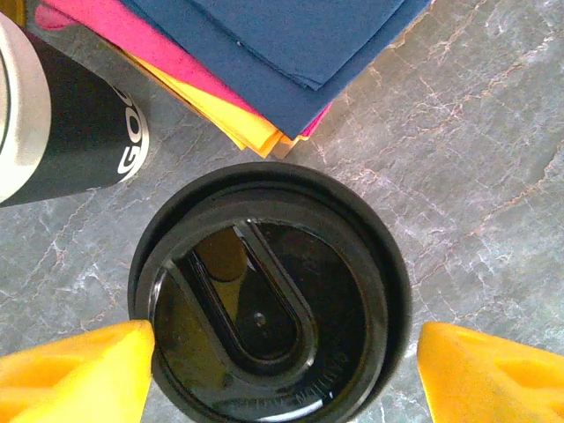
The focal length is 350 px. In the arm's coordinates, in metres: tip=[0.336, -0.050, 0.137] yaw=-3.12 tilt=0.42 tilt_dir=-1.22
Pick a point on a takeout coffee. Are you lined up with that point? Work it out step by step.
Takeout coffee: pixel (269, 300)
Where the gripper would land: (287, 335)
Gap right in the picture ≈ -0.006 m
Gap up in the picture ≈ 0.010 m
Picture right, in the arm's axes = (cos(yaw), sin(yaw)) = (cos(-3.12), sin(-3.12)) = (-1.000, -0.022)
Picture up, in the arm's axes = (-sin(yaw), cos(yaw)) = (0.022, -1.000)
Move = gap right * picture right + gap up * picture up = -0.006 * (-1.000, -0.022) + 0.010 * (0.022, -1.000) = (0.006, -0.010) m
Goal = tip + move = (0.336, -0.050) + (0.006, -0.010) = (0.342, -0.060) m
Length of the move = sqrt(0.006^2 + (-0.010)^2) = 0.012 m
Lined up (within 0.02 m)? 0.012 < 0.02, so yes
